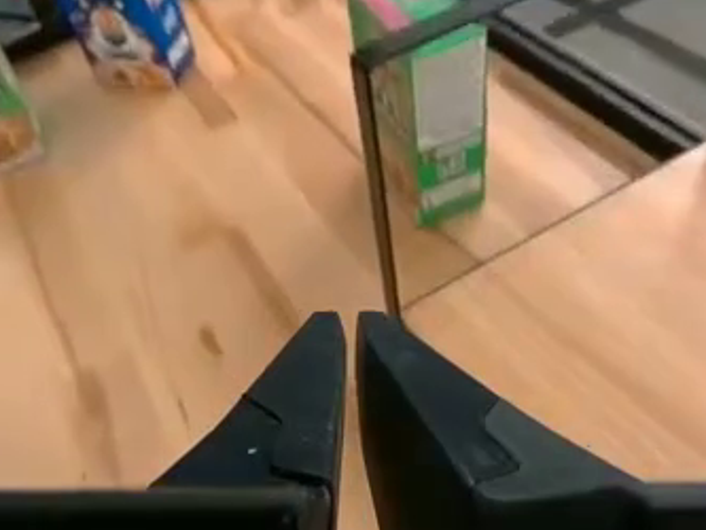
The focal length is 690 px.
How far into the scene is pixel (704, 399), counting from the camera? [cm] 27.5 centimeters
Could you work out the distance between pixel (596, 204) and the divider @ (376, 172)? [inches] 5.9 inches
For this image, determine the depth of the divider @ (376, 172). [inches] 9.4 inches
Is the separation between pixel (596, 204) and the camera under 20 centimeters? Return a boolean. false
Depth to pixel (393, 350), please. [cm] 9.1 centimeters
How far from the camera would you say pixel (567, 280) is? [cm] 31.5 centimeters
